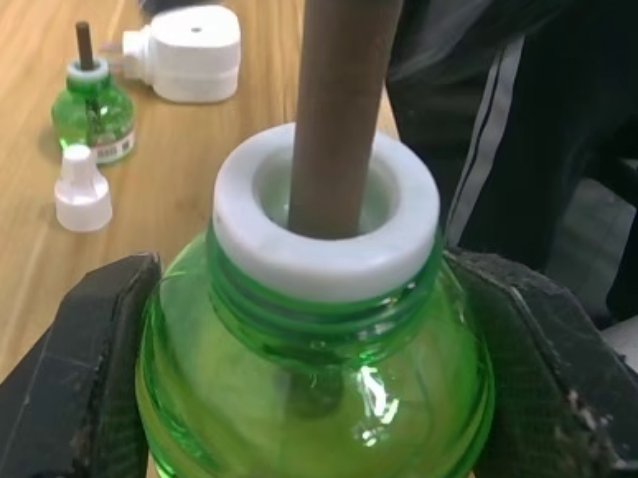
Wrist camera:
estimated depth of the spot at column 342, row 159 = 6.4cm
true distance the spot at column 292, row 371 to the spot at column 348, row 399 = 0.7cm
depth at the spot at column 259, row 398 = 6.9cm
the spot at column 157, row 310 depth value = 7.7cm
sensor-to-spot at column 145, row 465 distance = 7.9cm
